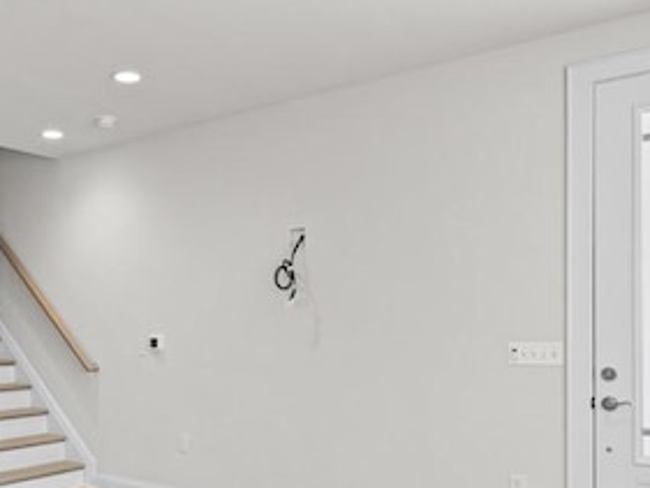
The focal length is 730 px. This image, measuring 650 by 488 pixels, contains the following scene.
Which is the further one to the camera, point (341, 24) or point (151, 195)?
point (151, 195)

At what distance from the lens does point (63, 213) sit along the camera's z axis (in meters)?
5.79

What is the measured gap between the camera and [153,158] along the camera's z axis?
17.4ft

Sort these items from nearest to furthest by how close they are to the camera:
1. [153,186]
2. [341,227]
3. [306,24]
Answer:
[306,24] < [341,227] < [153,186]

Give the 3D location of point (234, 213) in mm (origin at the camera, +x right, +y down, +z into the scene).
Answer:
(-610, -194, 4869)

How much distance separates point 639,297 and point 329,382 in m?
1.64

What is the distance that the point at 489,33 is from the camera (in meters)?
3.87

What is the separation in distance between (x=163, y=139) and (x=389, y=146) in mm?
1784

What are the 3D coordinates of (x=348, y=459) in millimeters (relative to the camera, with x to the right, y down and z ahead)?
(126, 1258, 4268)

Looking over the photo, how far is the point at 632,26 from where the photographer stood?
12.5ft

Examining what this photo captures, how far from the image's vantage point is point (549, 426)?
12.4 ft

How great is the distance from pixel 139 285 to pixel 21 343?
1.54 metres

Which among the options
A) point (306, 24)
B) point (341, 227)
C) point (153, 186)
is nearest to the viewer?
point (306, 24)

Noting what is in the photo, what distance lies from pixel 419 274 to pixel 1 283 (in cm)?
400

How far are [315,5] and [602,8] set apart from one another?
1281 mm

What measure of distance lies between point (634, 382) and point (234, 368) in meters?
2.28

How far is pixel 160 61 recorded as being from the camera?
12.8ft

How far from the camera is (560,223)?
12.6ft

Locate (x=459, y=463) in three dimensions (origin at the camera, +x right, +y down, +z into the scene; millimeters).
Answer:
(684, 1160, 3947)

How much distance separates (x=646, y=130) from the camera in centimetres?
375

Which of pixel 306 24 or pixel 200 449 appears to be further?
pixel 200 449

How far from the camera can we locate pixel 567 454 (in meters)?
3.70
